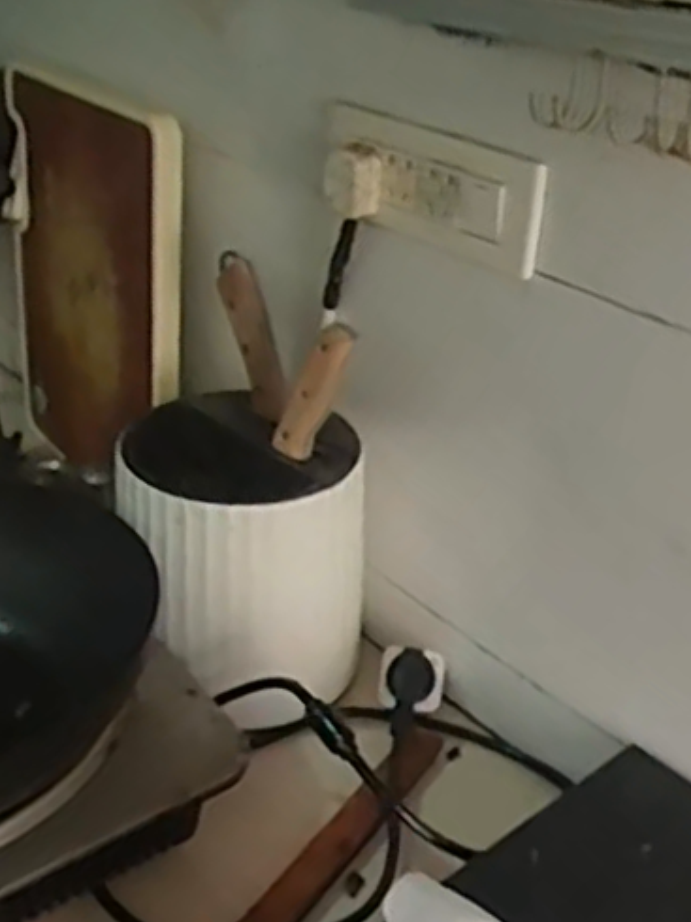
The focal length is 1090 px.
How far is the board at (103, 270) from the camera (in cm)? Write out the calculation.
Opposite edges: (91, 85), (91, 469)
Physical size: about 36.8 cm
Size in the image = 469 - 85 = 384 px
Distance = focal length * physical size / size in the image = 1090 * 36.8 / 384 = 104.5 cm
